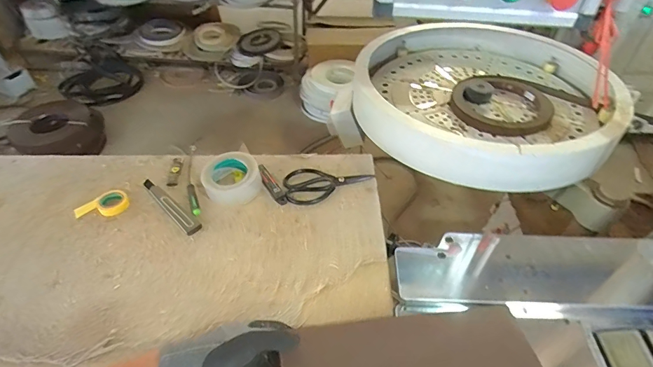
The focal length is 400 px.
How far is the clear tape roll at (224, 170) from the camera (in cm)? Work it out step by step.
Edges: (199, 178), (261, 178)
Real size across the view ≈ 12.6 cm
Size in the image = 261 − 199 = 62 px
Distance from the camera = focal length × real size ÷ size in the image = 400 × 12.6 ÷ 62 = 81.3 cm
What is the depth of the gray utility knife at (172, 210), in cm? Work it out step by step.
Edges: (145, 180), (197, 231)
Real size across the view ≈ 14.6 cm
Size in the image = √((197 − 145)² + (231 − 180)²) = 73 px
Distance from the camera = focal length × real size ÷ size in the image = 400 × 14.6 ÷ 73 = 80.0 cm
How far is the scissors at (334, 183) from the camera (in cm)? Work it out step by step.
Edges: (283, 178), (374, 177)
Real size across the view ≈ 19.2 cm
Size in the image = √((374 − 283)² + (178 − 177)²) = 91 px
Distance from the camera = focal length × real size ÷ size in the image = 400 × 19.2 ÷ 91 = 84.4 cm
